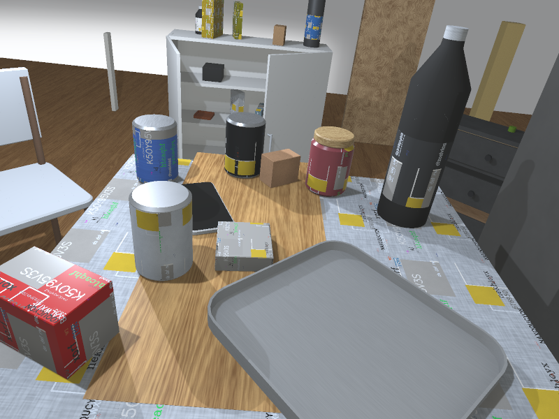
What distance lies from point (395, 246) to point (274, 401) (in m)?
0.338

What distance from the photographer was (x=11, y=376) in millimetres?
391

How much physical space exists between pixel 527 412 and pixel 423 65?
0.460 m

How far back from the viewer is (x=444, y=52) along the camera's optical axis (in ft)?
1.895

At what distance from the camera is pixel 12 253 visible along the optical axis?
1.913m

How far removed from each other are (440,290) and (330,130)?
1.097 ft

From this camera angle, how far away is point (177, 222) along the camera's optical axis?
48.3 centimetres

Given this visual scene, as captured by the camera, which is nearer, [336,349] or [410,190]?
[336,349]

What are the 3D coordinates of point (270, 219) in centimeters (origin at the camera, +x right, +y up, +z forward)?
(-1.6, -1.7, 67.4)

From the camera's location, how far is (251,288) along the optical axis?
523mm

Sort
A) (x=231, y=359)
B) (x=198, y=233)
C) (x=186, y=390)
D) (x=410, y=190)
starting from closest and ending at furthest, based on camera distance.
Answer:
(x=186, y=390) → (x=231, y=359) → (x=198, y=233) → (x=410, y=190)

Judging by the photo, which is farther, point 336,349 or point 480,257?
point 480,257

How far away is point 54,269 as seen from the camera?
1.359ft

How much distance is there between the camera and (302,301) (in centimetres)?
51.3

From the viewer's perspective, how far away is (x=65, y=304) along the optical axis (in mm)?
375

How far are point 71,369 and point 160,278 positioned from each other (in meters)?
0.148

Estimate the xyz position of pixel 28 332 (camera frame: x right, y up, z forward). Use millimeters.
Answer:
(-235, -115, 382)

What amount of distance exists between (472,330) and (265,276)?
0.261 metres

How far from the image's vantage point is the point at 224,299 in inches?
19.78

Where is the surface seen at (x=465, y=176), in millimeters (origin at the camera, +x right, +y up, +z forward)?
(790, 141, 1741)

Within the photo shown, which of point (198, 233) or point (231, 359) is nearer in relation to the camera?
point (231, 359)

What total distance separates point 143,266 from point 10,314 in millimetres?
155

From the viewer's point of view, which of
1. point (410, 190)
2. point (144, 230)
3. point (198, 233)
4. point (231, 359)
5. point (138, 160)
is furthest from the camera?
point (138, 160)
